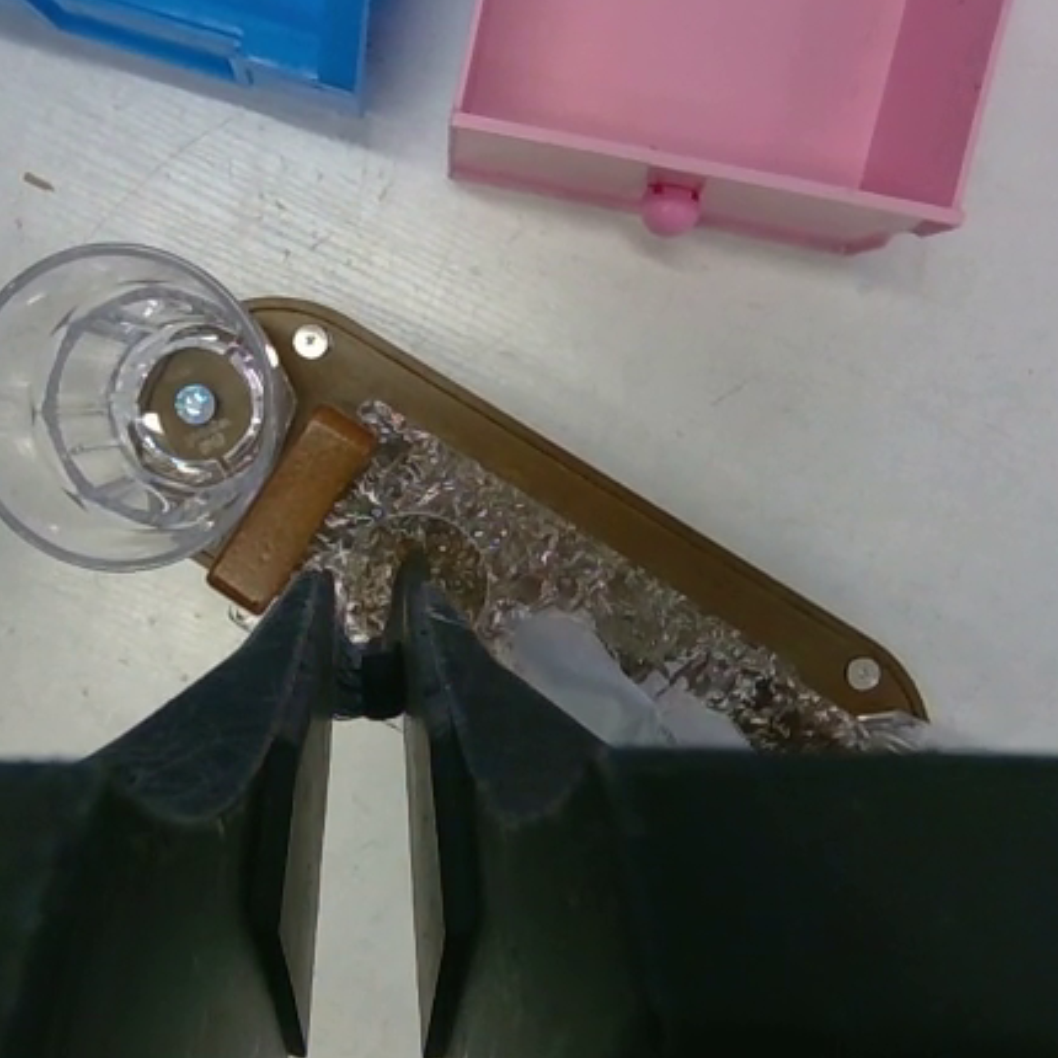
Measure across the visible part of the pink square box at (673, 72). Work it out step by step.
True span ≈ 16.2 cm
Endpoints: (466, 72), (990, 72)
Span in pixels = 990 - 466 = 524 px
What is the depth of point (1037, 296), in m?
0.34
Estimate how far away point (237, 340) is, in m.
0.33
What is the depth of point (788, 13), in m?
0.34
